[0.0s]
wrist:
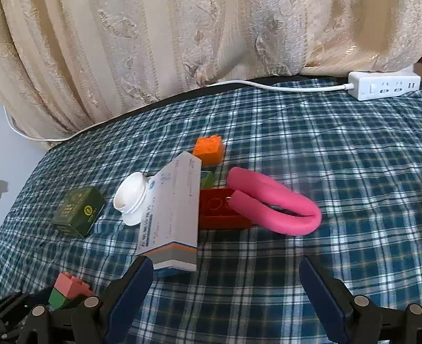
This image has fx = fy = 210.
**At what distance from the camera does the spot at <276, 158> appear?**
231 millimeters

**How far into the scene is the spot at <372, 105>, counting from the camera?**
258 millimeters

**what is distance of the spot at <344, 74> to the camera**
293 millimeters

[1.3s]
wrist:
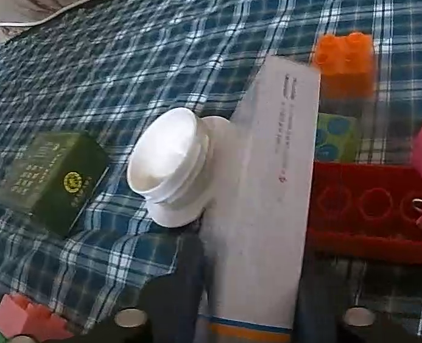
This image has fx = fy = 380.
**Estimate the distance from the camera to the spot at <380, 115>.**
173 millimeters

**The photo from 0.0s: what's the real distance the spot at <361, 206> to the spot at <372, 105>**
214 millimeters

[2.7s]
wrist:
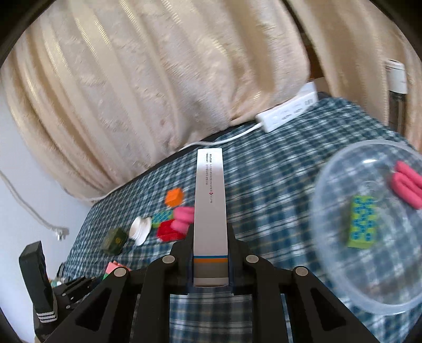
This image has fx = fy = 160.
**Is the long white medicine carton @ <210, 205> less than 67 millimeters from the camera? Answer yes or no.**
no

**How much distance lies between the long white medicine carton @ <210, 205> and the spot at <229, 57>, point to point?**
396 millimeters

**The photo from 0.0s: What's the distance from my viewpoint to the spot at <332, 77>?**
339 millimeters

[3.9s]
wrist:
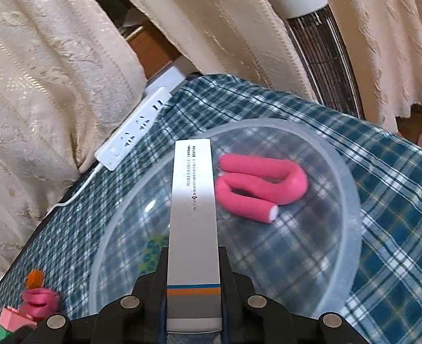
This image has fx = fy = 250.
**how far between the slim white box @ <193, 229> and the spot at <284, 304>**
76 millimeters

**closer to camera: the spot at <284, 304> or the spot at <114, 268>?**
the spot at <284, 304>

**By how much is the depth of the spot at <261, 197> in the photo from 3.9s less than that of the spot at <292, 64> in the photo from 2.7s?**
66 millimeters

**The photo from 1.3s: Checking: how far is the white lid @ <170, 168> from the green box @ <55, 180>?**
79 millimeters

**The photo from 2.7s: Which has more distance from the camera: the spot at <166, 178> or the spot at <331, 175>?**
the spot at <166, 178>

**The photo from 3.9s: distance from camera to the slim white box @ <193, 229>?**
108 millimeters

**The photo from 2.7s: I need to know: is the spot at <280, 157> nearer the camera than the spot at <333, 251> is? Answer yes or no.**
no

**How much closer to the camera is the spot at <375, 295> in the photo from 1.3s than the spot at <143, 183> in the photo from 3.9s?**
132 millimeters

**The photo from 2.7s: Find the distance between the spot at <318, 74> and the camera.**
334 millimeters

